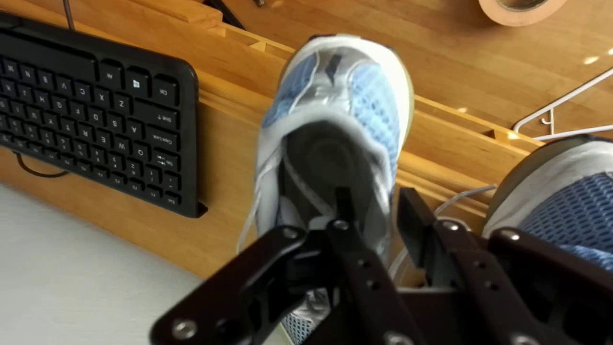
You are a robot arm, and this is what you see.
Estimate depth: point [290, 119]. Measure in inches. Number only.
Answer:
6
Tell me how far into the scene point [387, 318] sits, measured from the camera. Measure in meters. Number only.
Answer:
0.07
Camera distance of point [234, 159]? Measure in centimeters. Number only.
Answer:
29
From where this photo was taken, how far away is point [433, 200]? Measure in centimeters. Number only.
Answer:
25
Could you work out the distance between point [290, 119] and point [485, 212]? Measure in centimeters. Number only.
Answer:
17
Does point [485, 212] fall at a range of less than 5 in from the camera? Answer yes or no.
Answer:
no
